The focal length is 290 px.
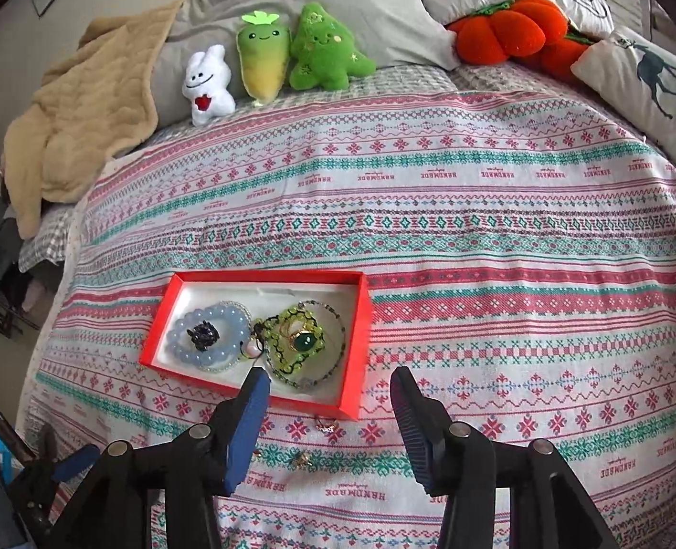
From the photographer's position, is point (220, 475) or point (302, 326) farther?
point (302, 326)

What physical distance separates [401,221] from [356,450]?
21.2 centimetres

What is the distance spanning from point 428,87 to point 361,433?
1.817 feet

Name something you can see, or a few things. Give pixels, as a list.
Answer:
- tan blanket (87, 116)

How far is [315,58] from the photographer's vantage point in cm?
45.1

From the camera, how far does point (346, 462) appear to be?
17.0cm

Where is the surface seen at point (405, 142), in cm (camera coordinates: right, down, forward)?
(8.2, -16.3, 32.8)

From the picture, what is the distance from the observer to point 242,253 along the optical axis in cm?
30.0

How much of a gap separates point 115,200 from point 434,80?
0.691 meters

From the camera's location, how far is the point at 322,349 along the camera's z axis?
19.4cm

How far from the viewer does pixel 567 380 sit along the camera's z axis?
0.163 m

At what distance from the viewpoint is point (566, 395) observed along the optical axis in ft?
0.513

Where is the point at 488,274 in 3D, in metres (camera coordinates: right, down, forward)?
(0.127, -0.002, 0.225)

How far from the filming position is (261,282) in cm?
23.2

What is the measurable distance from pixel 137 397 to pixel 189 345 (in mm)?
102

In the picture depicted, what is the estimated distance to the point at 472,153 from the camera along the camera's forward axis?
299mm

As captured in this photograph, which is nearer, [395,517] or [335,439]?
[395,517]

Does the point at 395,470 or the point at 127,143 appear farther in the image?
the point at 127,143
